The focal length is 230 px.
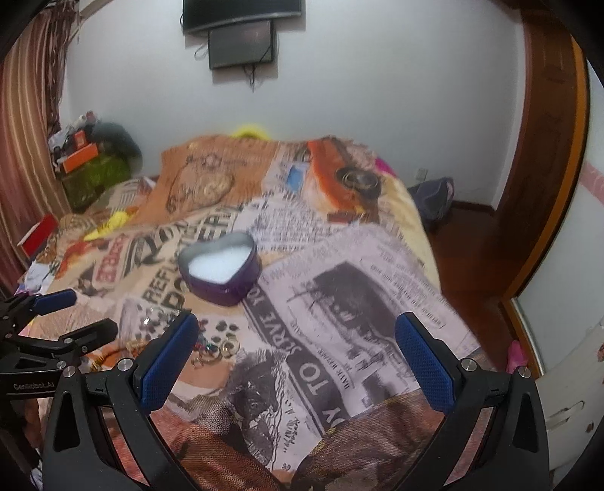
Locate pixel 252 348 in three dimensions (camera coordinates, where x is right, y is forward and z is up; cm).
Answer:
(-3.9, 20.1, -9.1)

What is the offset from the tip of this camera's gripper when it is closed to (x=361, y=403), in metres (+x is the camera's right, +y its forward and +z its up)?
(0.051, 0.017, -0.082)

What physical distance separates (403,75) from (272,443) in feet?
5.461

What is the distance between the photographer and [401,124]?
1.248m

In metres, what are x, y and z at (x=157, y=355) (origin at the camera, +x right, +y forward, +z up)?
(-0.054, 0.073, -0.041)

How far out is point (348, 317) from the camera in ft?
0.729

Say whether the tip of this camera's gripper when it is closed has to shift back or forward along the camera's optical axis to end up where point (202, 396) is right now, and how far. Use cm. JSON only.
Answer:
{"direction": "forward", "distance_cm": 1.9}

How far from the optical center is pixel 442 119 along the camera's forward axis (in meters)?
1.166

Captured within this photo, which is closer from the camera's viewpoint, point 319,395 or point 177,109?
point 319,395

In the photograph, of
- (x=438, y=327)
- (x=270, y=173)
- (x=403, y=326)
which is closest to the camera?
(x=403, y=326)

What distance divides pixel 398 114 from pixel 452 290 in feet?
3.657

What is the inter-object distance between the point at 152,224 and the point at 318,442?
0.612 m

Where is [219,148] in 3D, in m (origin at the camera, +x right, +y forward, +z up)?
(-0.244, 0.680, 0.330)

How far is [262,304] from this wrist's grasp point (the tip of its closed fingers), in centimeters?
11.9

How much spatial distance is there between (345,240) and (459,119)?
5.321 feet

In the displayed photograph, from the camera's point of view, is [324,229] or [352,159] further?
[352,159]

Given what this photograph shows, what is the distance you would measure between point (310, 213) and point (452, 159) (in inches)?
63.69

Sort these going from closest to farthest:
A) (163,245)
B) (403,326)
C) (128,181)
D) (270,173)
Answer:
(403,326) < (163,245) < (270,173) < (128,181)

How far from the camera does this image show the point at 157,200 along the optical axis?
61.4 cm

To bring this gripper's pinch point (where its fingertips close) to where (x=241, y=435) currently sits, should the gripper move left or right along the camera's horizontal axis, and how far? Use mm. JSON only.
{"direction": "left", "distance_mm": 37}

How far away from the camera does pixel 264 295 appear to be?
252mm

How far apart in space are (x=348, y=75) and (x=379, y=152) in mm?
556

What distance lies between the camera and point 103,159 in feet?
3.666

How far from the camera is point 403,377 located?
158 mm

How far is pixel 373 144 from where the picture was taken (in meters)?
1.364

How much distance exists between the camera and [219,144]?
730 mm

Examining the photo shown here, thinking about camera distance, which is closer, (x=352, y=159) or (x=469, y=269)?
(x=352, y=159)
